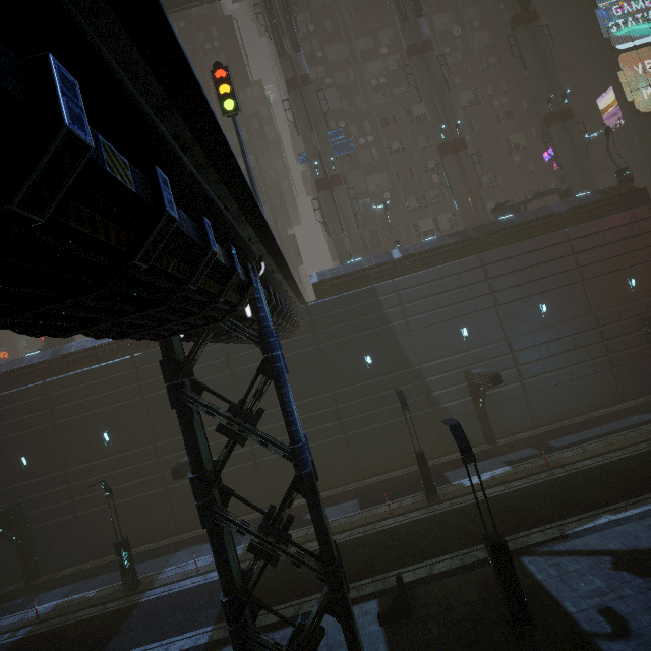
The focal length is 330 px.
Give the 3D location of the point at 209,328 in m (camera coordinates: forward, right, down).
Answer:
(8.34, -2.99, 0.07)

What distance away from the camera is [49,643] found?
1397 cm

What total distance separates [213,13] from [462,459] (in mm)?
48219

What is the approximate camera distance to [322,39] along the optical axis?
3441 cm

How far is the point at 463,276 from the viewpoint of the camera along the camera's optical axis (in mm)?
21625

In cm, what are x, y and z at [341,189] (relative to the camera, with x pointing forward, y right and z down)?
(2656, 129, -1108)

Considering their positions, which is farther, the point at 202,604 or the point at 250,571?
the point at 202,604

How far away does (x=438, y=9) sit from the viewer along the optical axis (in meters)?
34.9

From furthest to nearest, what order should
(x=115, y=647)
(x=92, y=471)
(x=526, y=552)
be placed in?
(x=92, y=471) → (x=115, y=647) → (x=526, y=552)

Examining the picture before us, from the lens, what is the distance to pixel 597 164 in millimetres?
36156

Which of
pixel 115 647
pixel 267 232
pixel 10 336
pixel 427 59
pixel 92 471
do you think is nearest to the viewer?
pixel 267 232

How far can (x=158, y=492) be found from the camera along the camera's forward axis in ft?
68.4

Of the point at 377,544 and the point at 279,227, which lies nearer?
the point at 377,544

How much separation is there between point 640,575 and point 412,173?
33.6 meters

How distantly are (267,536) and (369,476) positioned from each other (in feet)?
47.8

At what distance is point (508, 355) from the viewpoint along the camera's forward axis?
21328 mm

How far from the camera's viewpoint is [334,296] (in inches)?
854

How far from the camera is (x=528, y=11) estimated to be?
89.9ft

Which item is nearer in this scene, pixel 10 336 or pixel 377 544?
pixel 377 544

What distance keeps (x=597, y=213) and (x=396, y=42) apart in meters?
28.0

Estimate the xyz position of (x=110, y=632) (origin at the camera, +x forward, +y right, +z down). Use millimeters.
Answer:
(13547, -8954, 12764)

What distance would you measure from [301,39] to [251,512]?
1696 inches

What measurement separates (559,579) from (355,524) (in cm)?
864
